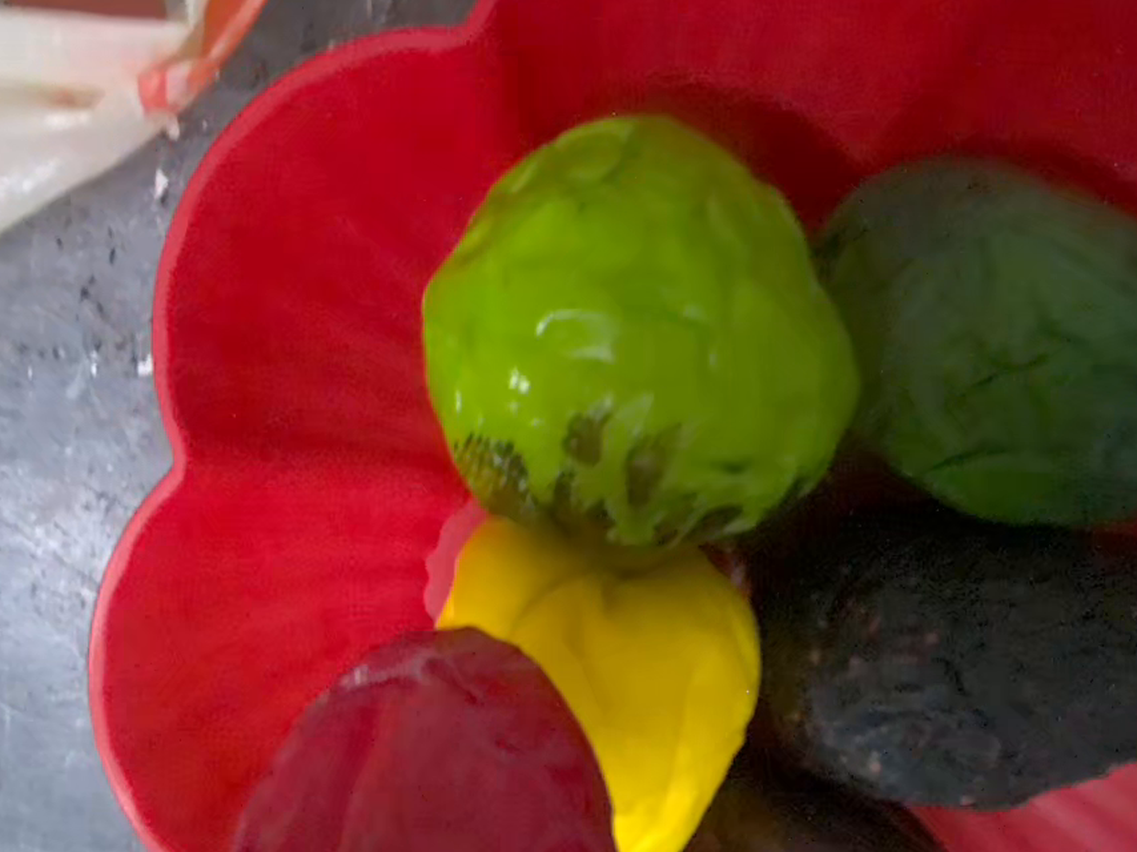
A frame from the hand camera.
Relative to the dark green fruit at (980, 663), which way is the yellow knobbly fruit at (643, 642) in the photo: right or left?
(A) right
(B) left
Answer:
(B)
quick one: does the green bumpy ball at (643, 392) move right or left to get to the dark green fruit at (980, 663)?
(A) left
(B) right
Answer:
(B)
Does the width of the green bumpy ball exceed 8 centimetres?
(A) No
(B) Yes
Answer:
(A)
In the frame, which way do you look from the green bumpy ball to find the dark green fruit at (980, 663): down or up?
(A) up
(B) down
Answer:
(B)
Moving the yellow knobbly fruit at (643, 642) toward the green bumpy ball: up or down, as seen in the picture?
(A) up
(B) down
Answer:
(A)
